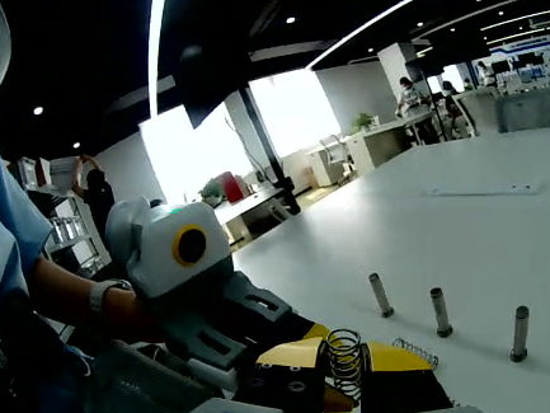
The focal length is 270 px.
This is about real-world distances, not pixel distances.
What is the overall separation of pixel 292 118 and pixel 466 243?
4.67 metres

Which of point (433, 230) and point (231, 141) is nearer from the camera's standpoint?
point (433, 230)

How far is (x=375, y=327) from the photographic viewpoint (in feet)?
0.91

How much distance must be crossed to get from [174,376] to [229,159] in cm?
423.4

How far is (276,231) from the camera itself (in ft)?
2.83

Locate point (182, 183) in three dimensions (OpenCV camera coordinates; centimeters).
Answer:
(-155.0, -37.2, 427.0)

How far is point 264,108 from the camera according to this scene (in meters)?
4.57

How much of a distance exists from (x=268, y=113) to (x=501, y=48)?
4731 mm

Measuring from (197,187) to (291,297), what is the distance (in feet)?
13.47

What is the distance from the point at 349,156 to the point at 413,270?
4033mm

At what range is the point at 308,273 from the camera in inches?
19.30

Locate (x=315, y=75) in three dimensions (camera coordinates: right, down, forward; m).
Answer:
(0.672, -2.505, 4.681)

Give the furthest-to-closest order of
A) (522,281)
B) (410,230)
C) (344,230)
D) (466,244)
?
(344,230), (410,230), (466,244), (522,281)

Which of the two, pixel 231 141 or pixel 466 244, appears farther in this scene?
pixel 231 141

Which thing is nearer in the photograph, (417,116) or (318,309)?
(318,309)

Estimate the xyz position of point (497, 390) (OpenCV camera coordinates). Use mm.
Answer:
(163, 150, 118)

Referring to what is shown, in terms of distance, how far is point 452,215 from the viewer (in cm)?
41.6

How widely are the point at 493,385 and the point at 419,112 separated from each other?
4.12m

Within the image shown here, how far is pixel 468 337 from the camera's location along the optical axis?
0.614ft

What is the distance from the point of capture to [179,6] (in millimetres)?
1915

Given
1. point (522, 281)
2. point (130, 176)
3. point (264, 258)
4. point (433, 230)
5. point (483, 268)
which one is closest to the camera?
point (522, 281)

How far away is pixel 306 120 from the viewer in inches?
186.65

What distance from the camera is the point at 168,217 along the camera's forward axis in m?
0.16
